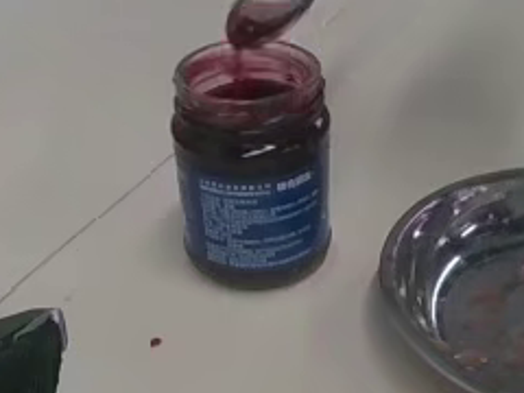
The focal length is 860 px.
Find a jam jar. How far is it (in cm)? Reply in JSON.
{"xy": [249, 105], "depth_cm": 28.4}
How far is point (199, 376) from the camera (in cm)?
28.9
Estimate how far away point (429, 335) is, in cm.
27.6
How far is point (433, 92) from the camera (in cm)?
44.6
